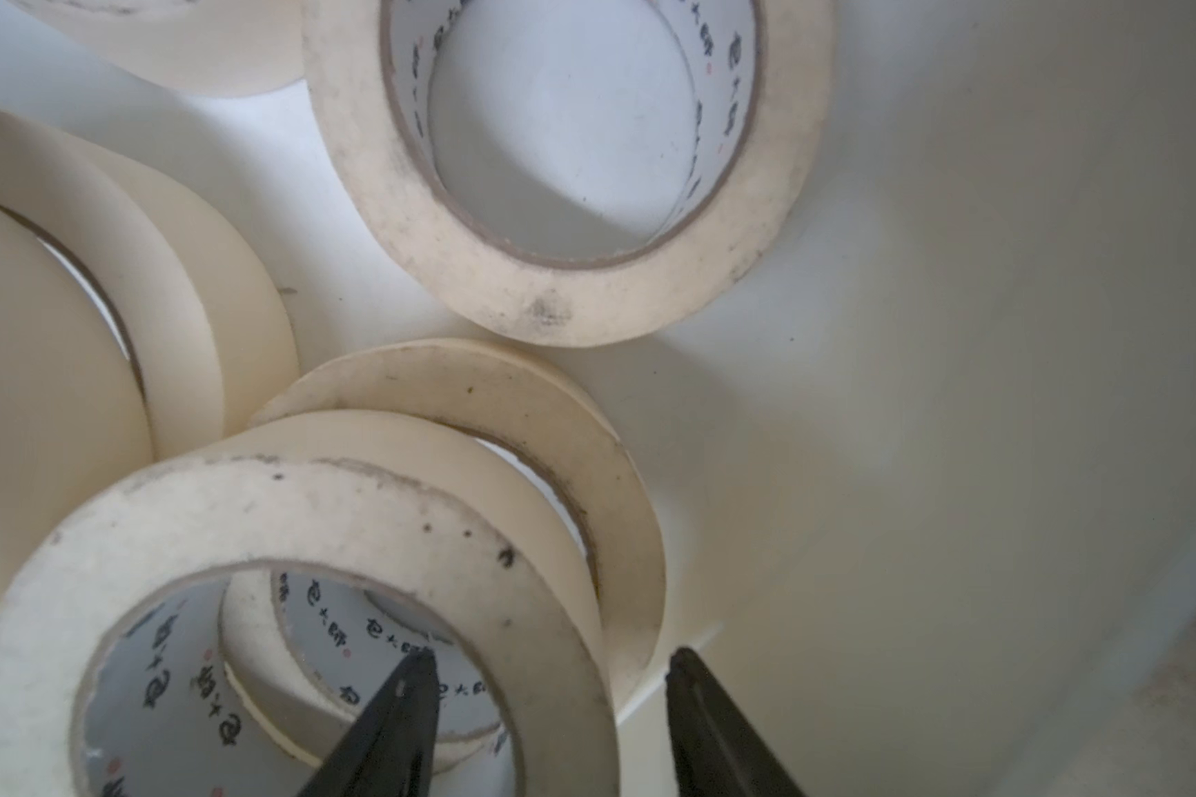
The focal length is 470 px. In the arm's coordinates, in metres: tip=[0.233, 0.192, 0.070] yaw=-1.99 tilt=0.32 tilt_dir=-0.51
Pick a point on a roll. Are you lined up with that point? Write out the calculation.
Roll: pixel (317, 517)
Where the gripper would land: (549, 678)
Offset right in the picture ≈ -0.037 m
Offset up in the picture ≈ 0.037 m
Picture right, in the arm's axes = (cos(yaw), sin(yaw)) = (cos(-1.99), sin(-1.99)) = (-0.407, -0.913)
Picture up, in the arm's axes = (-sin(yaw), cos(yaw)) = (0.913, -0.407)
Move = offset right × picture right + offset up × picture up = -0.037 × (-0.407, -0.913) + 0.037 × (0.913, -0.407) = (0.049, 0.019) m
Goal = tip + move = (0.233, 0.192) + (0.049, 0.019) = (0.282, 0.211) m
Distance to move = √(0.049² + 0.019²) = 0.053 m
Lined up (within 0.02 m)? 0.053 ≥ 0.02, so no
